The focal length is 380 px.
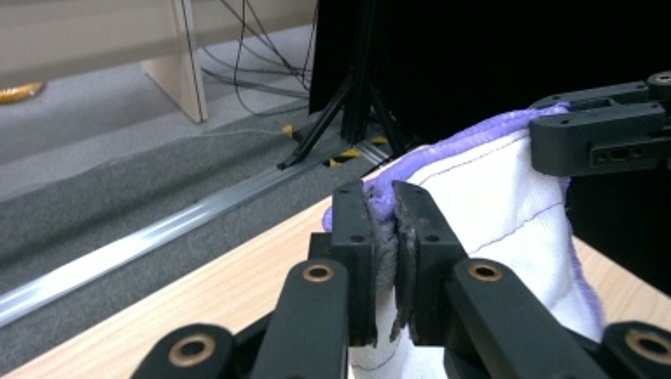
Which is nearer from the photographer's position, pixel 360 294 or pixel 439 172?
pixel 360 294

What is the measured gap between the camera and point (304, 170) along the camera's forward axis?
147.0 cm

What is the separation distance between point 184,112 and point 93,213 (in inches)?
24.01

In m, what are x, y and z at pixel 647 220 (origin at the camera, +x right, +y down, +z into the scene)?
(0.737, 0.075, 0.866)

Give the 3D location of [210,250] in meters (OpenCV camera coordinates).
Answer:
(-0.382, 0.187, 1.176)

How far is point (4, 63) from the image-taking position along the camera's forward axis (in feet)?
3.586

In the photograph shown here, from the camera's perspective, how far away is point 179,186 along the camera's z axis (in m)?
1.346

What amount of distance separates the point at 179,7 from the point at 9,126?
818mm

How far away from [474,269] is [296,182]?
1369 mm

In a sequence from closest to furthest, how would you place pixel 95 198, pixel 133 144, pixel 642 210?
1. pixel 642 210
2. pixel 95 198
3. pixel 133 144

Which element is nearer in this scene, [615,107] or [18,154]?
[615,107]

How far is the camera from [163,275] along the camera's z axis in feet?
3.621

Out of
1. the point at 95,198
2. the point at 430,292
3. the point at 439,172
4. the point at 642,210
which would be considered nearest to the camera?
the point at 430,292

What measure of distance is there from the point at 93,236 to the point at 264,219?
1.673 feet

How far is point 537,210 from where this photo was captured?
0.498 ft

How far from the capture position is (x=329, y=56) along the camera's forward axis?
54.14 inches

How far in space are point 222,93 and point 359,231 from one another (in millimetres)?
1847

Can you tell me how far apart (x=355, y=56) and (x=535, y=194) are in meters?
1.276

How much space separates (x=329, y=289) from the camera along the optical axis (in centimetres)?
6.6

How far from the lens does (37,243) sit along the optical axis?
112.3 centimetres

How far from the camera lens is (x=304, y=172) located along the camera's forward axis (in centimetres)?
146.8

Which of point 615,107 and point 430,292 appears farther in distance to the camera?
point 615,107

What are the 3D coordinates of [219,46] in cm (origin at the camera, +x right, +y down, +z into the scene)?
(-61.1, -75.6, 200.6)
